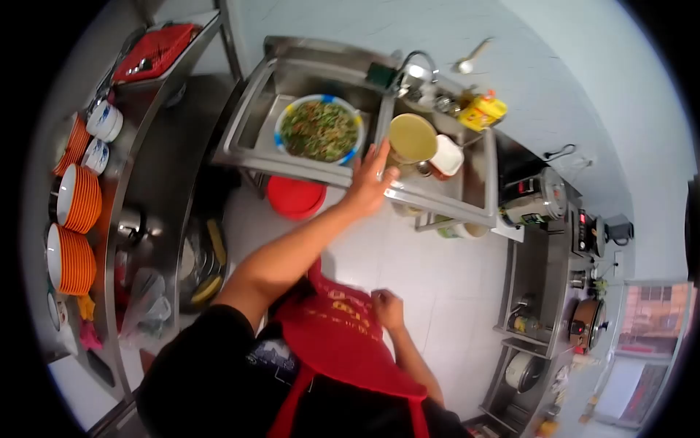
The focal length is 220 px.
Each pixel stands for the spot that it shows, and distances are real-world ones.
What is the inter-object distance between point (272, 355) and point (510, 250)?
2.209 meters

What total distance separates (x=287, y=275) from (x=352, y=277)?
46.14 inches

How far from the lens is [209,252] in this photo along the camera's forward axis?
1.106m

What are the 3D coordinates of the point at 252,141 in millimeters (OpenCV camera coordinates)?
(-469, -379, 816)

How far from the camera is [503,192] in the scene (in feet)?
4.678

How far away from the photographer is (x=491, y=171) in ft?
3.006

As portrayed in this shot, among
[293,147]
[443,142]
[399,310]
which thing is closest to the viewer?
[399,310]

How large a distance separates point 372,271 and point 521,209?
1194mm

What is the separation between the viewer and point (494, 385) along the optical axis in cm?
167.9

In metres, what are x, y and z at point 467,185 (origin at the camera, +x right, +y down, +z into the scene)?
(0.538, -0.231, 1.046)

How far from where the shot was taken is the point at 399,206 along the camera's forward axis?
1629 mm

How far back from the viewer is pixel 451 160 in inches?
43.11

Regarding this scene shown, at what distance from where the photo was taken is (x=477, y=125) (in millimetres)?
889

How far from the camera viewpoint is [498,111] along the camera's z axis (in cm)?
75.3

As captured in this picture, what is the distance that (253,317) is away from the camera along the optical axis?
30.0 cm

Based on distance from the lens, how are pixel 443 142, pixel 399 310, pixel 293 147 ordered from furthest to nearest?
pixel 443 142, pixel 293 147, pixel 399 310

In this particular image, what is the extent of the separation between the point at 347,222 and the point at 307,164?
453 millimetres

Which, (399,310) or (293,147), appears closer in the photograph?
(399,310)

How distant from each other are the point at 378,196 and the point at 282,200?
89.2cm

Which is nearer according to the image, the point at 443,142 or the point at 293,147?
the point at 293,147

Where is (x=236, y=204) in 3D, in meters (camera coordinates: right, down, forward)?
(-0.734, -0.151, 1.149)

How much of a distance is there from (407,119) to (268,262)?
2.861 feet
